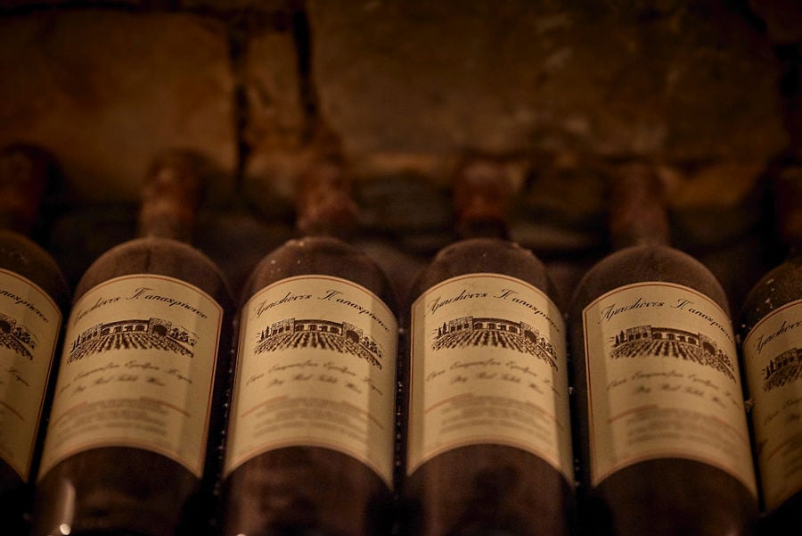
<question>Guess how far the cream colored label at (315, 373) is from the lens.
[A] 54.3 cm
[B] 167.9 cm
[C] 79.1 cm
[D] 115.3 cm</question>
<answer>C</answer>
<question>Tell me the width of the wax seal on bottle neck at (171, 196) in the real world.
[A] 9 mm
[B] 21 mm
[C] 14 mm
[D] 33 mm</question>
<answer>D</answer>
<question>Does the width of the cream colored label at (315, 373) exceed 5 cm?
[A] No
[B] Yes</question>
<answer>B</answer>
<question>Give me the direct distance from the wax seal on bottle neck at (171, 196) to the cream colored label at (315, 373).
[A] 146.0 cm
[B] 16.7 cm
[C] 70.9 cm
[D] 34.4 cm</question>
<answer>B</answer>
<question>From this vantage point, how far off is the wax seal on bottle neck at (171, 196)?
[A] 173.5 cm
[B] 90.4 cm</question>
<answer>B</answer>
